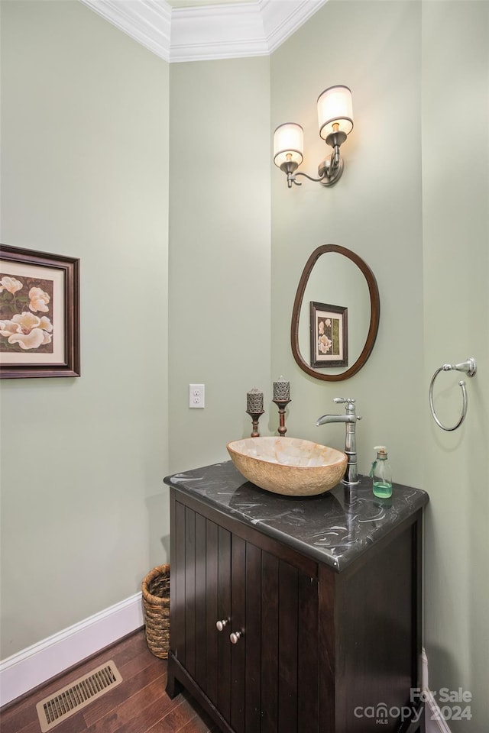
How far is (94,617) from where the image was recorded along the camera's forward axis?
1523 millimetres

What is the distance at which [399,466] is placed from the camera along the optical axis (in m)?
1.26

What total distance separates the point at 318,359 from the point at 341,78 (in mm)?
1204

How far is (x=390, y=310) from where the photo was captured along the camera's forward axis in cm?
128

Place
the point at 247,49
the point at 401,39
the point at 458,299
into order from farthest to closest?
1. the point at 247,49
2. the point at 401,39
3. the point at 458,299

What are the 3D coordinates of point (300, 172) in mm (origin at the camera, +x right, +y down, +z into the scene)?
(260, -901, 1584)

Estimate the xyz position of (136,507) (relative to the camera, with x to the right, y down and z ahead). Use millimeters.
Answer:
(-526, 686, 1663)

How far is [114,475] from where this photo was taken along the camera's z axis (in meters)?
1.59

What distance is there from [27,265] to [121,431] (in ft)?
2.63

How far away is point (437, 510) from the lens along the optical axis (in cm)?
114

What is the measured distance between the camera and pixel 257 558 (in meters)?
0.98

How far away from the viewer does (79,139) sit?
4.82 feet

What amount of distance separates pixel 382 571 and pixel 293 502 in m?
0.31

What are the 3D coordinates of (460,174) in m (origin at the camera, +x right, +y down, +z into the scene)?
(0.65, -0.58, 1.03)

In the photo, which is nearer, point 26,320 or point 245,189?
point 26,320

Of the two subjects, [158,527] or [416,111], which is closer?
[416,111]

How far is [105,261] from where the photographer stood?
1.55 meters

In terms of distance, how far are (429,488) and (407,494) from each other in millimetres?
84

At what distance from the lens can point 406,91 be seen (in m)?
1.24

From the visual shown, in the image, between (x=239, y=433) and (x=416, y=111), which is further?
(x=239, y=433)

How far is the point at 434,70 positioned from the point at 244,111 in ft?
3.08

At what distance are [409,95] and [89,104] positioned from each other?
1310 millimetres

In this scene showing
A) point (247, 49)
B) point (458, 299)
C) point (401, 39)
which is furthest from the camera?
point (247, 49)
